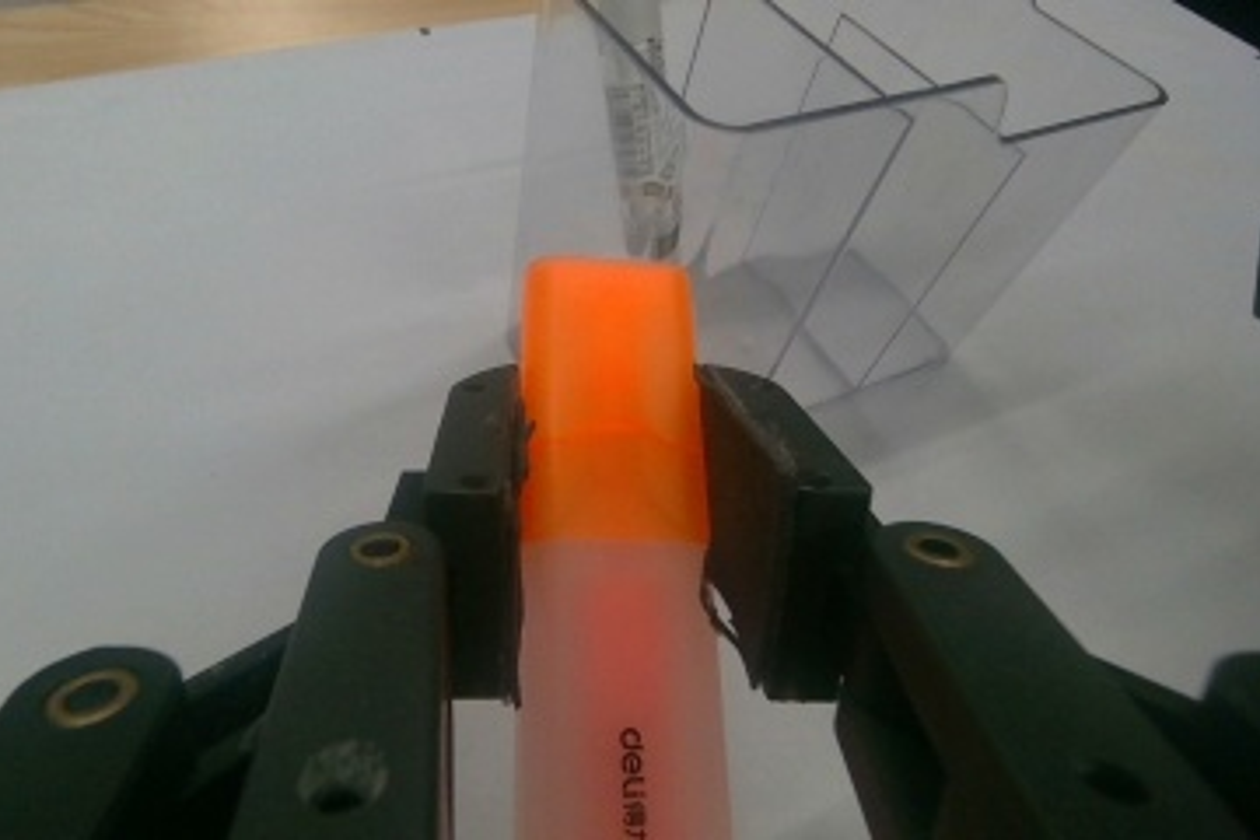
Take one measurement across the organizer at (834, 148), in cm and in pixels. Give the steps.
Real size ≈ 12.9 cm
Opposite edges: (523, 203), (1072, 203)
Size in the image = 1072 − 523 = 549 px
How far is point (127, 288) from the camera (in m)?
0.218
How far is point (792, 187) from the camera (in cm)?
12.6
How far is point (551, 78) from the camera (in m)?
0.148
